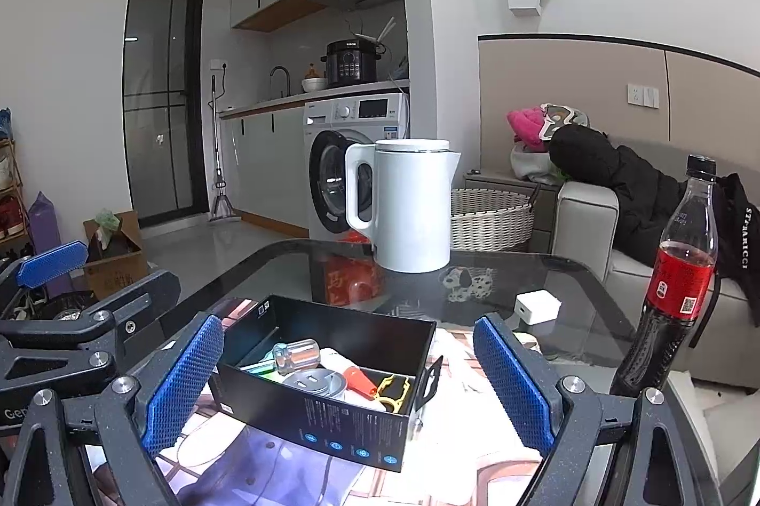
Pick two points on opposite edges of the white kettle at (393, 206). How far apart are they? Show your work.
Actual span ≈ 19.4 cm
Endpoints: (346, 206), (450, 206)
Apparent span = 450 − 346 = 104 px
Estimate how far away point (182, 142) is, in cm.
231.7
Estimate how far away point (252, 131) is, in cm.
219.6
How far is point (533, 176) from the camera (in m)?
1.16
